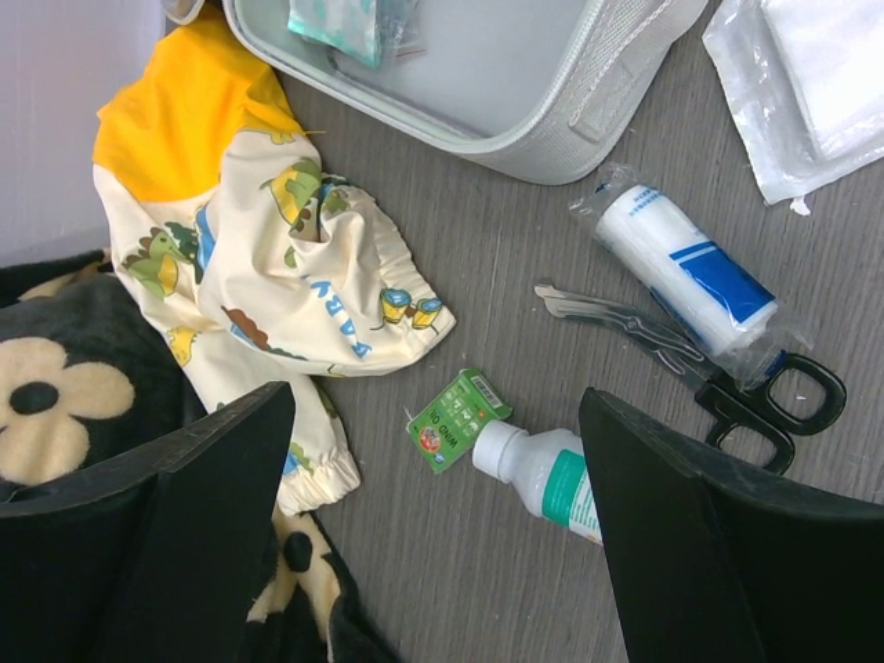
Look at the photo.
Q: Relative to the hand, does the white bottle seen at 544,466 fall on the left or right?
A: Right
Q: How far forward along the gripper's axis does the white bottle seen at 544,466 sit relative to the gripper's fingertips (inches)?
A: 1.3in
Q: Compute the lateral displacement of the scissors from the center of the fingertips. Give it in inches.
A: 5.3in to the right
Q: In this picture, how far from the camera is the scissors (inches)?
A: 9.5in
